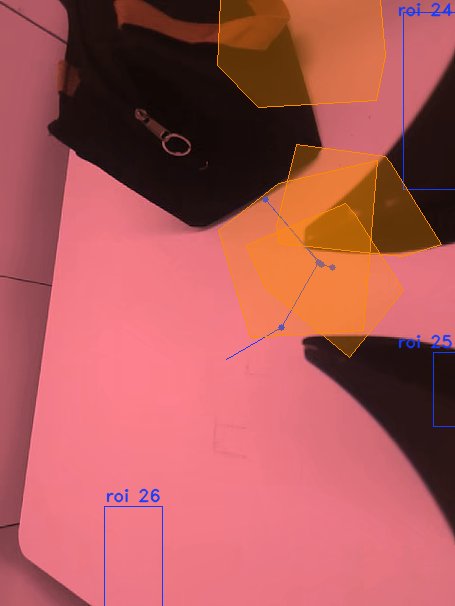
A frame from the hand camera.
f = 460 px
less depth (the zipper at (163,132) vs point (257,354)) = The zipper at (163,132)
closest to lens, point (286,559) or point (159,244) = Point (286,559)
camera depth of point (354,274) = 0.406 m
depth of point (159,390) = 0.538 m
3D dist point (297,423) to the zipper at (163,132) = 0.274 m
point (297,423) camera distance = 0.417 m
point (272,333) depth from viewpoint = 0.449 m
